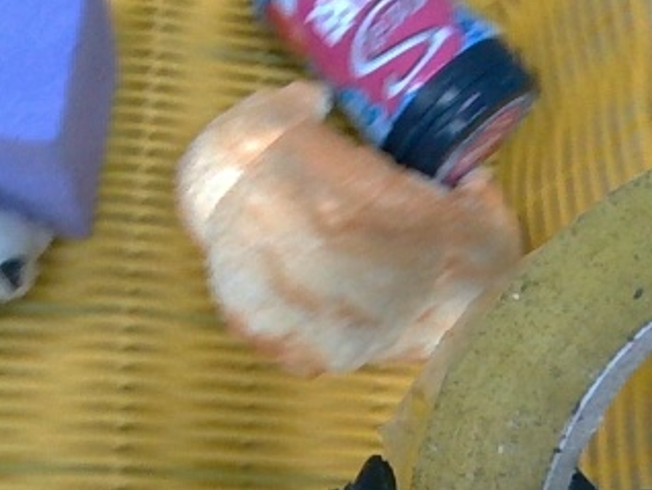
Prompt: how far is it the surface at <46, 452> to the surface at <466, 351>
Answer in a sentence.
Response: It comes to 16.7 centimetres.

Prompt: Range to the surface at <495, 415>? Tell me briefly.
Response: 8.4 centimetres from the camera.

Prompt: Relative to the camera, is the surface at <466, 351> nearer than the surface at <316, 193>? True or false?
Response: true

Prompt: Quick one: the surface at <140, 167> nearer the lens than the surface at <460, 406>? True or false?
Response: false

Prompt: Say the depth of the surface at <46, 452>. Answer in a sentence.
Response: That's 21.9 centimetres.

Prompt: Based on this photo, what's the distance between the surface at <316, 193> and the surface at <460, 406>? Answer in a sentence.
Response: I'd say 12.4 centimetres.

